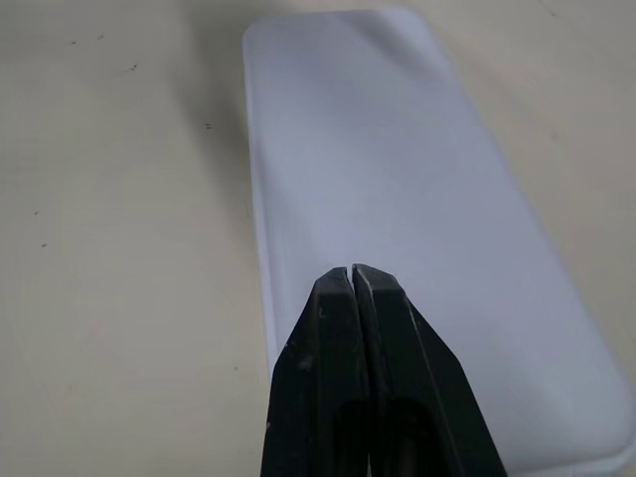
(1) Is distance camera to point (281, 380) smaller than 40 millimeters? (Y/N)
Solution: N
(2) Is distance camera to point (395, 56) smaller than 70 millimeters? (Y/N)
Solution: N
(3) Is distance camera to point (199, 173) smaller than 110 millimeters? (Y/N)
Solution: N
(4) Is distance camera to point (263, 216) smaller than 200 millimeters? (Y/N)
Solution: Y
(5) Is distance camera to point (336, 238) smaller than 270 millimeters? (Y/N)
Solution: Y
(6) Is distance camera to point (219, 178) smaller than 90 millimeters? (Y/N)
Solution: N
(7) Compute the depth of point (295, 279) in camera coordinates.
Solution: about 105 millimeters
